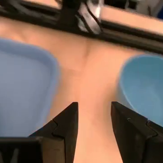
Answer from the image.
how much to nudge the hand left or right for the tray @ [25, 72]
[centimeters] That's 12.3 cm to the left.
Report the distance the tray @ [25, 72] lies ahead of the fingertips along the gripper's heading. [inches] 7.6 in.
